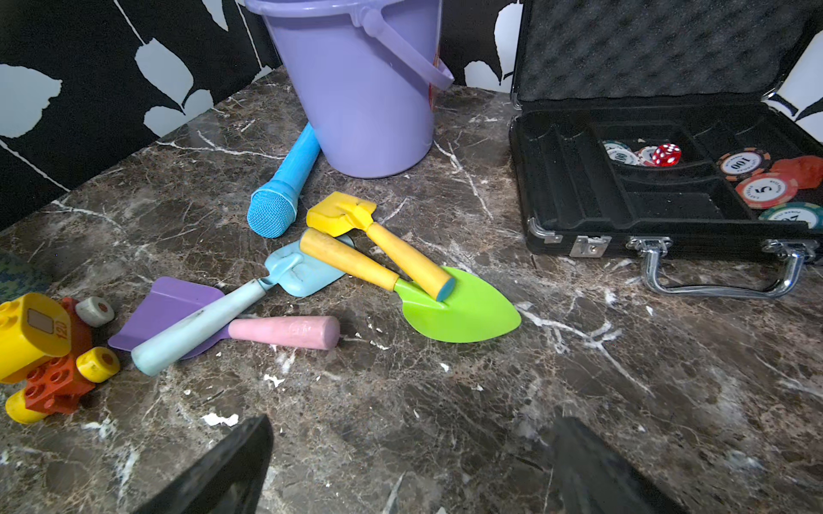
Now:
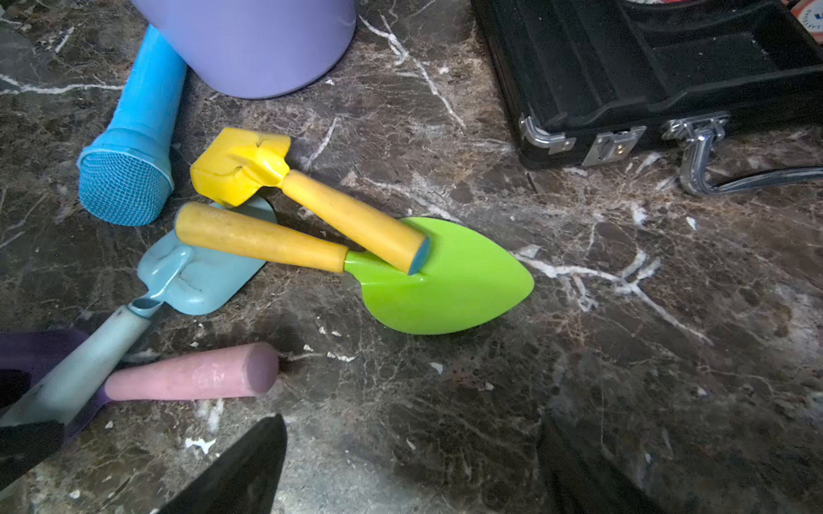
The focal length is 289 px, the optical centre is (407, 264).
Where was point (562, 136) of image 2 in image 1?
[553, 233]
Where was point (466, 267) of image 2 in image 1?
[476, 303]
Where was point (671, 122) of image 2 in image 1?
[631, 237]
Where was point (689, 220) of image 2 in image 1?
[648, 308]
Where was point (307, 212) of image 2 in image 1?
[376, 250]
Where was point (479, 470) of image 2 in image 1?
[462, 443]
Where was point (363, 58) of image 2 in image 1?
[431, 165]
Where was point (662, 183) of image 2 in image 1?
[631, 280]
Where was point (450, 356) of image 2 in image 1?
[455, 361]
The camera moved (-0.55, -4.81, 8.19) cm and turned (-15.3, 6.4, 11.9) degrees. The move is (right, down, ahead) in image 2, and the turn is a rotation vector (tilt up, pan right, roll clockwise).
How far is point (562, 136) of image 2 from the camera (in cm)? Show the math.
Match in image 1: (553, 233)
Lens distortion: small, but non-square pixels can throw off triangulation
Estimated depth ~ 17.4 cm
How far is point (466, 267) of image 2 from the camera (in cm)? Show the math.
Match in image 1: (476, 303)
Lens distortion: small
With the camera's turn undone = (476, 303) rotated by (15.3, -6.4, -11.9) degrees = (441, 214)
Disparity in y = 214 - 267 = -53 px
Pixels from centre = 214 - 264 = -50 px
Depth = (focal length * move down - pixels from centre * move ahead) / disparity = (289 * (-4.81) - (-50) * 8.19) / (-53) = (-1390.09 - (-409.5)) / (-53) = -980.59 / (-53) = 18.5 cm
